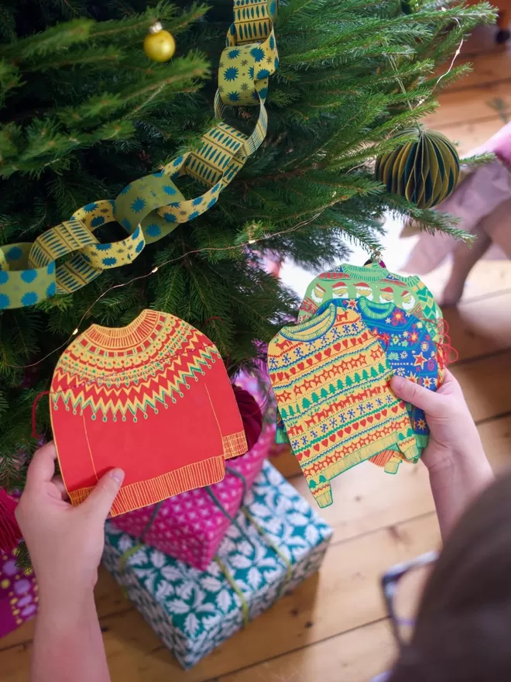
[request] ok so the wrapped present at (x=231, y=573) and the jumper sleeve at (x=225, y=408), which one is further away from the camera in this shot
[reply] The wrapped present.
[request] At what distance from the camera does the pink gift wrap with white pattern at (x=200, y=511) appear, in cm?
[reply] 95.5 cm.
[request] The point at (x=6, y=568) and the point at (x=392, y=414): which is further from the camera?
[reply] The point at (x=6, y=568).
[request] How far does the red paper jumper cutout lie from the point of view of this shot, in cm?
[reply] 69.6 cm.
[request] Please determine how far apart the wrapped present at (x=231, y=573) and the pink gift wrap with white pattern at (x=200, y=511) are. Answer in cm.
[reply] 8.9 cm.
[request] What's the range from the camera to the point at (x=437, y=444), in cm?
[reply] 76.3 cm.
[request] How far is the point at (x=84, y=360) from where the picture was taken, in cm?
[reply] 68.1 cm.
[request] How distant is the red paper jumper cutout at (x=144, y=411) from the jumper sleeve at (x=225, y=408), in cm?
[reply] 7.1 cm.
